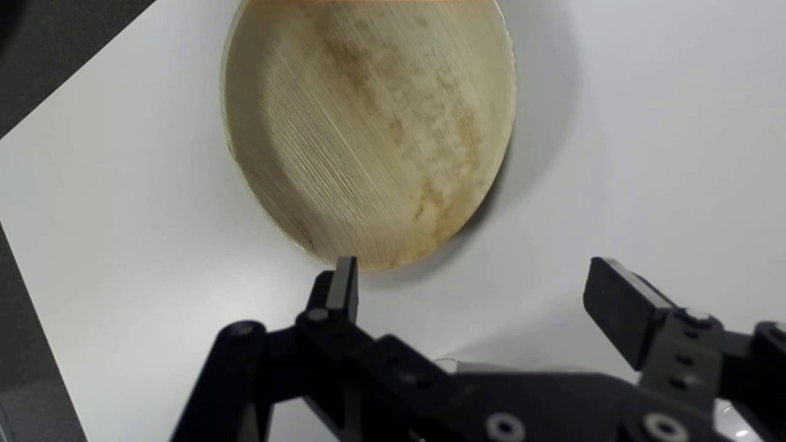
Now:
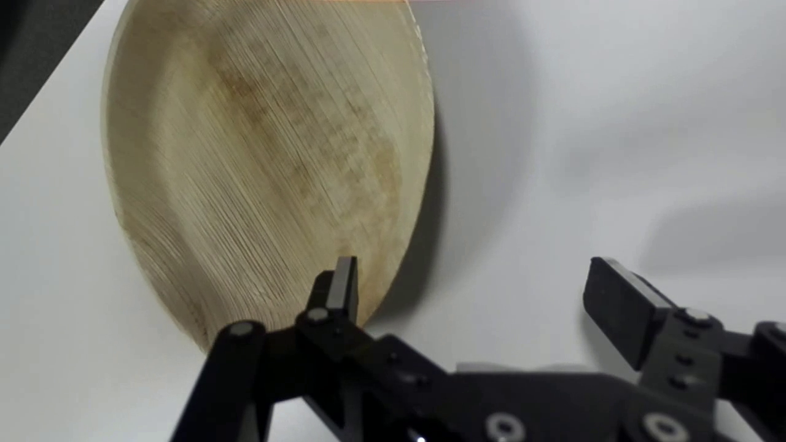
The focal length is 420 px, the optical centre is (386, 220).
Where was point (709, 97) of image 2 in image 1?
[684, 102]
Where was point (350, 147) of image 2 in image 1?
[439, 112]
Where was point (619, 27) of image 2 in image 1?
[638, 52]
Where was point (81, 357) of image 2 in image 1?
[168, 264]
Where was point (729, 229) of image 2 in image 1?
[683, 182]
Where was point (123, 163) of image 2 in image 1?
[236, 108]
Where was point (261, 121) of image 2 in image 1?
[362, 85]
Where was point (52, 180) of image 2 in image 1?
[136, 113]
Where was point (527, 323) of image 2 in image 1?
[555, 235]
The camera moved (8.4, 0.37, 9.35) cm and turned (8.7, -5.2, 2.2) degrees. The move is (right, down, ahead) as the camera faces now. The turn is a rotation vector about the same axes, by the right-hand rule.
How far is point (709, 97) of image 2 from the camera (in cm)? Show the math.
Same point in image 1: (684, 102)
Lens distortion: small
Corrected for the turn = (684, 102) rotated by (-8.7, 5.2, -2.2) degrees = (730, 150)
Shift in y = 150 - 97 = 53 px
Pixels from centre = 150 - 220 = -70 px
Depth = (focal length * move down - pixels from centre * move ahead) / shift = (420 * 0.37 - (-70) * 9.35) / 53 = (155.4 - (-654.5)) / 53 = 809.9 / 53 = 15.3 cm
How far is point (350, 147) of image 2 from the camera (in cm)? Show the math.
Same point in image 1: (439, 112)
Lens distortion: small
Corrected for the turn = (439, 112) rotated by (-8.7, 5.2, -2.2) degrees = (473, 174)
Shift in x = 473 - 350 = 123 px
Pixels from centre = 473 - 386 = 87 px
Depth = (focal length * move right - pixels from centre * move ahead) / shift = (420 * 8.4 - 87 * 9.35) / 123 = (3528 - 813.45) / 123 = 2714.55 / 123 = 22.1 cm
